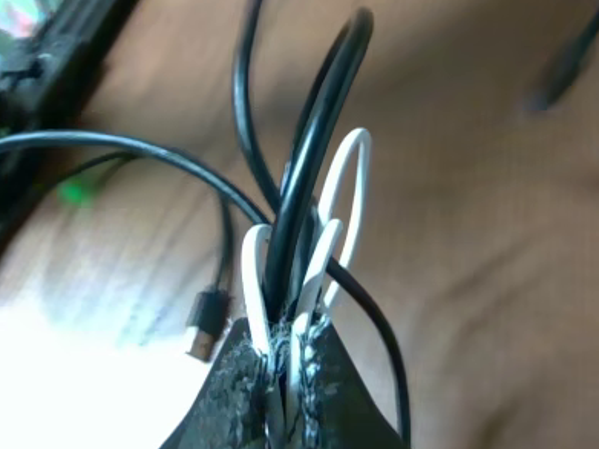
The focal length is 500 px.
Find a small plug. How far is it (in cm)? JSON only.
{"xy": [210, 310], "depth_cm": 24.7}
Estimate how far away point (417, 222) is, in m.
0.246
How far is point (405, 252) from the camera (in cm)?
23.9
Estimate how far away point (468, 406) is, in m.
0.196
